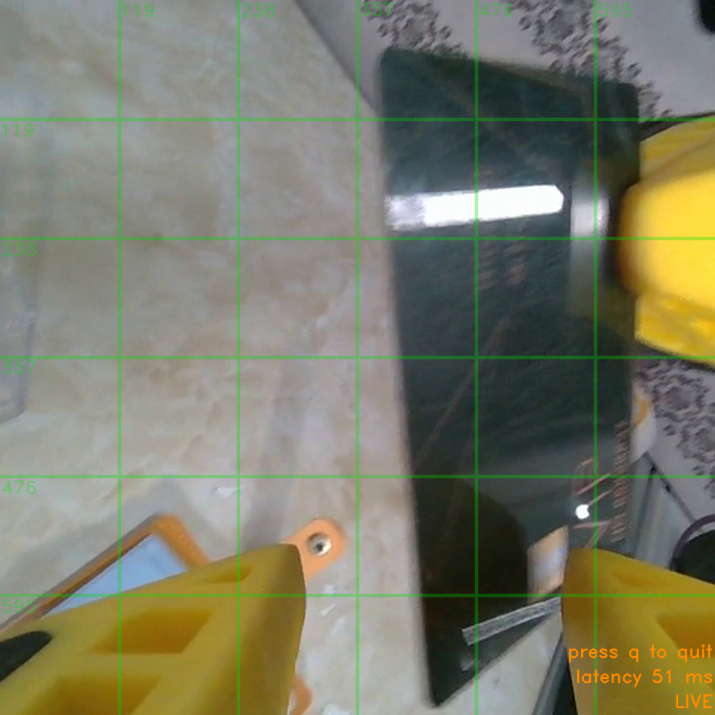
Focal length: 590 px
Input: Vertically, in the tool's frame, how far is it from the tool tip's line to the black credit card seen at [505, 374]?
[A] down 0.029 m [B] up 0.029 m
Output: [B]
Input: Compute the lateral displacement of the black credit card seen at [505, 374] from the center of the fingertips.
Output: right 0.011 m
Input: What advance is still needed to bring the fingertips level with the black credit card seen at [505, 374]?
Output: 0.014 m
